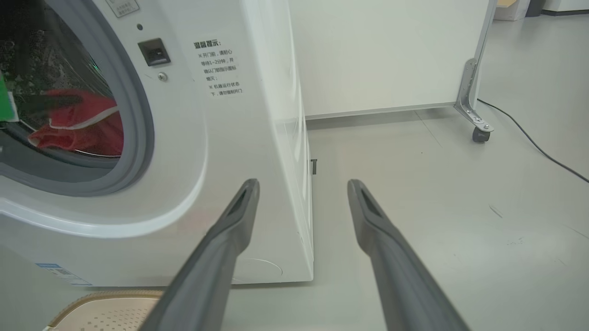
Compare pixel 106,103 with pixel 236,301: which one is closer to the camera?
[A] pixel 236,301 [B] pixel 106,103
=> B
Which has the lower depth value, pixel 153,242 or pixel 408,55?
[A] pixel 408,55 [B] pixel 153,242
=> B
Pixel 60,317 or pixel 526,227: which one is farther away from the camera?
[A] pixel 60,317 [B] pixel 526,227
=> B
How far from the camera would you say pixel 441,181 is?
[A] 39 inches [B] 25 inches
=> B
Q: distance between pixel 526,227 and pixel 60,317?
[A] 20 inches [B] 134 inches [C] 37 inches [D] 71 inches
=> C
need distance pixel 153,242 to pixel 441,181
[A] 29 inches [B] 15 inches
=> A
